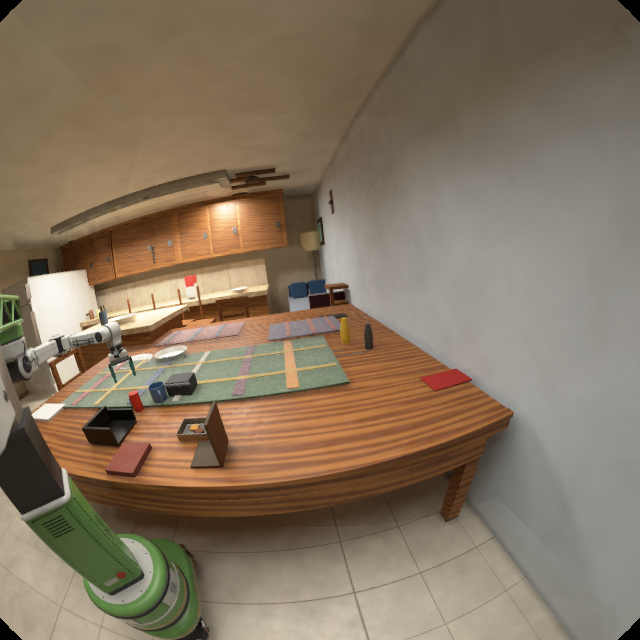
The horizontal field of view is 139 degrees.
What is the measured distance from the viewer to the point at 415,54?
85.7 centimetres

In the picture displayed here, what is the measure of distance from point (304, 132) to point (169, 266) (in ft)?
12.20

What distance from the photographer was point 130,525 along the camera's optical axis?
3.259ft

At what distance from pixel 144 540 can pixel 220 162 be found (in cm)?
342.2

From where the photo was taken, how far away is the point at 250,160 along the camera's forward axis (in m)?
2.74

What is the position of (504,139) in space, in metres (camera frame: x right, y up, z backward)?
(0.674, 0.659, -0.633)

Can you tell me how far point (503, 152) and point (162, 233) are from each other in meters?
4.96

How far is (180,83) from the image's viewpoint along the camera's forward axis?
3.376 feet

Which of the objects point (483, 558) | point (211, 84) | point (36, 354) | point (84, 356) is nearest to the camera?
point (36, 354)

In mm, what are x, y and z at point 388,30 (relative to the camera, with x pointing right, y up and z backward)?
(376, 1591, -774)

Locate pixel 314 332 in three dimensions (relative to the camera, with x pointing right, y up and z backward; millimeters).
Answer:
(-43, -98, -2068)

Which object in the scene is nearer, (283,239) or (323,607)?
(323,607)

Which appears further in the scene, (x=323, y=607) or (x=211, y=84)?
(x=211, y=84)

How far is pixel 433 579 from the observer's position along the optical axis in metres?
0.70

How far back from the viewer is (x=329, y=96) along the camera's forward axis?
1.54m

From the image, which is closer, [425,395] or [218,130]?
[425,395]

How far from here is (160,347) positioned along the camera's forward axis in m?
2.15

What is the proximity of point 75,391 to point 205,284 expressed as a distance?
12.284 feet

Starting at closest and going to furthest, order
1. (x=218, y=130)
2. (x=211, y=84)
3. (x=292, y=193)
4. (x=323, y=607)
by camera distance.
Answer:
(x=323, y=607)
(x=211, y=84)
(x=218, y=130)
(x=292, y=193)

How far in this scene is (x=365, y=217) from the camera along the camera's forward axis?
2.30 metres

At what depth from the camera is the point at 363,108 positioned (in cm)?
172.9

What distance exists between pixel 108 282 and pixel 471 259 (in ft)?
21.80

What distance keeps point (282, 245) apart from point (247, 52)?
3.54 metres
